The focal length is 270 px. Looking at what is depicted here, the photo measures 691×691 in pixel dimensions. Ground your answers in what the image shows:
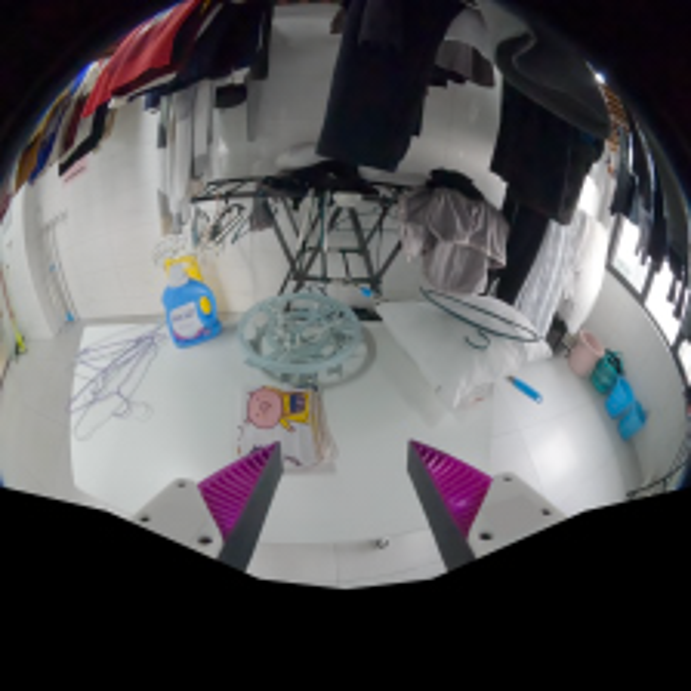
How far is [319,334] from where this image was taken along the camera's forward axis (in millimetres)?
717

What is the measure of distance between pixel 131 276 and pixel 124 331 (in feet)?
4.503

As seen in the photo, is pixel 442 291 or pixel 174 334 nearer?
pixel 174 334

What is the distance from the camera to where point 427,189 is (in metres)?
1.085

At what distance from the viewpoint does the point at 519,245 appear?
117.1cm

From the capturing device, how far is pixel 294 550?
0.871 m

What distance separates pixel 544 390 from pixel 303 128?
2.610m

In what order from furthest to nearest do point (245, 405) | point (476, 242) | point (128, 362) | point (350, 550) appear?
point (476, 242) → point (350, 550) → point (128, 362) → point (245, 405)

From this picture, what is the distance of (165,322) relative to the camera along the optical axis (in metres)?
0.739

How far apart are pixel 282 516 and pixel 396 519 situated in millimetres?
201

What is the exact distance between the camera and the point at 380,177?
4.757 feet

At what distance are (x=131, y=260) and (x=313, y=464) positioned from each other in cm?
205.9

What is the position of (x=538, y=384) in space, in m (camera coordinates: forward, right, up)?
(1.863, 1.650, -0.339)

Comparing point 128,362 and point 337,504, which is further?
point 128,362

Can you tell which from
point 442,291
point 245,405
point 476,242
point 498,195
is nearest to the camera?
point 245,405

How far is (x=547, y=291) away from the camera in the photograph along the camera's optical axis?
1.445m

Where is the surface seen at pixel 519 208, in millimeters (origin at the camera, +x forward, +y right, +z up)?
(1050, 908, 712)

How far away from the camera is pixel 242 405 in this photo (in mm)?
547

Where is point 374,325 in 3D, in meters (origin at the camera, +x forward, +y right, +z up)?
(0.837, 0.090, 0.059)

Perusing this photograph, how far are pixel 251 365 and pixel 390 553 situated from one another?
0.977 m

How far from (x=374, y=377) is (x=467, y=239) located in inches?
32.49

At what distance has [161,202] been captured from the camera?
2.642 ft

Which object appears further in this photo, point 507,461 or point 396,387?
point 507,461
